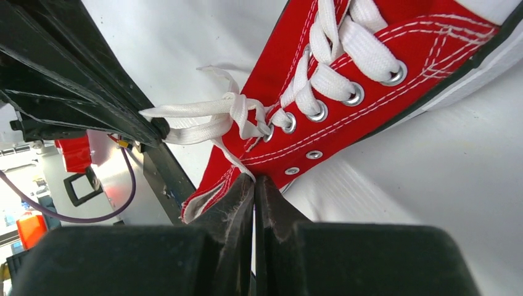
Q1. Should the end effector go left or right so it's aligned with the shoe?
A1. right

